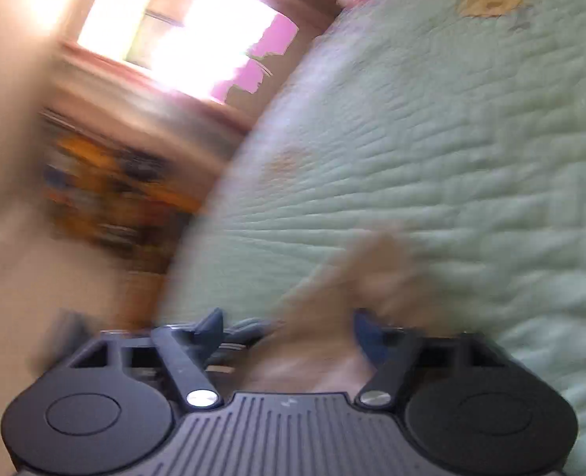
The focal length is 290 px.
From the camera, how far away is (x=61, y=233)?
2397 mm

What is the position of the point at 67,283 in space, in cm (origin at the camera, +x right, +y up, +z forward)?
(-208.4, -40.7, 211.1)

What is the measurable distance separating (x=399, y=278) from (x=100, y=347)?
0.133 m

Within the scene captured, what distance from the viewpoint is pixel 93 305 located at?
214.4 cm

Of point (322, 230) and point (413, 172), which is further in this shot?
point (322, 230)

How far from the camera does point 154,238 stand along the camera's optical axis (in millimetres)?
2446

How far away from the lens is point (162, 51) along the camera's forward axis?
7.691 feet

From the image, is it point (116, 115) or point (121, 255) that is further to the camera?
point (121, 255)

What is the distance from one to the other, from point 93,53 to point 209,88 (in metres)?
1.146

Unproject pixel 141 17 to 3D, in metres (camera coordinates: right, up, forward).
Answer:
(-1.567, 2.299, 2.101)

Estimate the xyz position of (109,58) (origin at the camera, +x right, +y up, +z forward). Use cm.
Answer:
(-152.4, 150.9, 175.6)

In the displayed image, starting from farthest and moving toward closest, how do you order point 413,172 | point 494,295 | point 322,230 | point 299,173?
point 299,173 → point 322,230 → point 413,172 → point 494,295

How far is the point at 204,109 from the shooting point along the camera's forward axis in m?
2.101

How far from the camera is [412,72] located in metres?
0.248

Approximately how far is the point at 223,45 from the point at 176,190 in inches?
52.02

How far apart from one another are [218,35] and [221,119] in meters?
0.812

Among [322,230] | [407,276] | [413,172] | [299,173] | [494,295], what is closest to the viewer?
[494,295]

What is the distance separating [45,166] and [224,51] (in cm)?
231.2

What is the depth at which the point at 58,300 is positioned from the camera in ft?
6.381

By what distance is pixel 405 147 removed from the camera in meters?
0.207

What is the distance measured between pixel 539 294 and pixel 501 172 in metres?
0.066

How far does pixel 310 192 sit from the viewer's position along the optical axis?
35.1 cm

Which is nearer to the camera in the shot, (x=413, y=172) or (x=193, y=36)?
(x=413, y=172)
